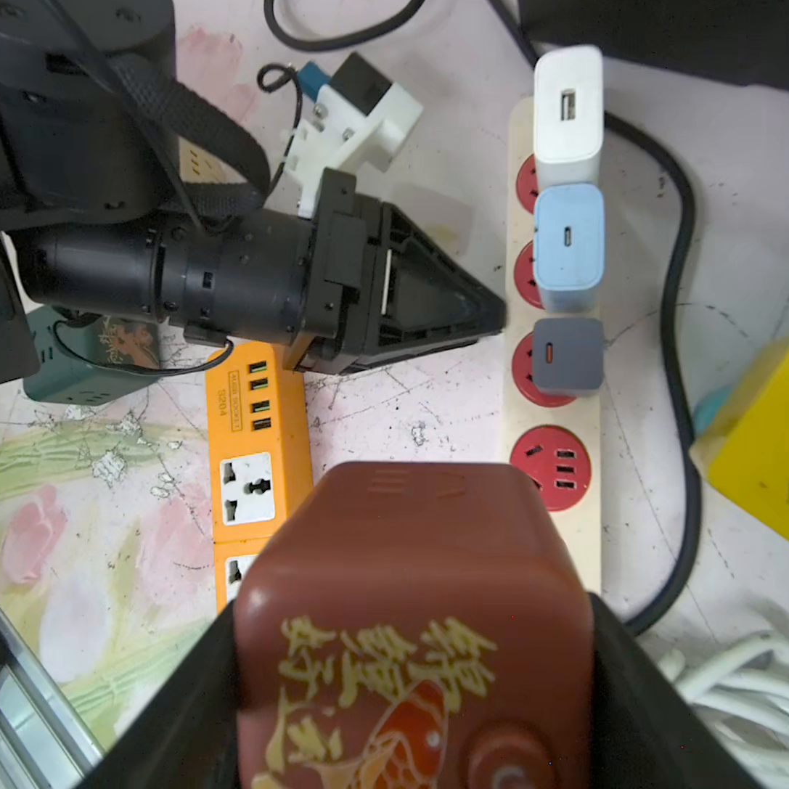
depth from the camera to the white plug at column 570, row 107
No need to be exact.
19 cm, roughly.

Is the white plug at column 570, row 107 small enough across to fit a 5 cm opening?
Yes

